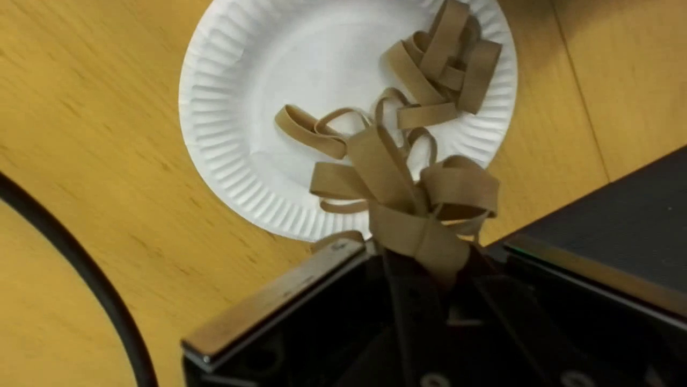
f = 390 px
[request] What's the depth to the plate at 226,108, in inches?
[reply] Around 10.3 in.
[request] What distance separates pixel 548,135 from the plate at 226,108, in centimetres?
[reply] Best guess: 24.2 cm.
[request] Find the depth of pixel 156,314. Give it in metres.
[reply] 0.393 m from the camera.
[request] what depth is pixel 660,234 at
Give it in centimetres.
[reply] About 34.0 cm.
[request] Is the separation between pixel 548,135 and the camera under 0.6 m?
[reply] Yes.
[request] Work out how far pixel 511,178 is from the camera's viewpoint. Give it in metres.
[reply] Around 0.330 m.
